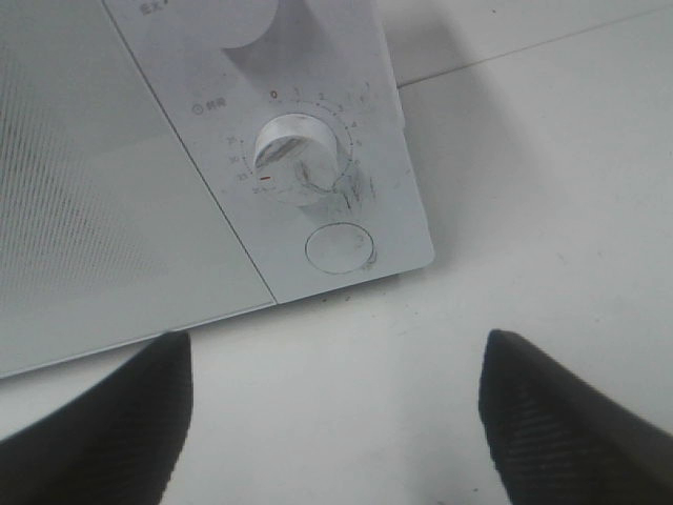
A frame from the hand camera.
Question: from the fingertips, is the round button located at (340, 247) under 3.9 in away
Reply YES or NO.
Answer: NO

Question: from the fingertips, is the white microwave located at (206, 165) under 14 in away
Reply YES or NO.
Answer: YES

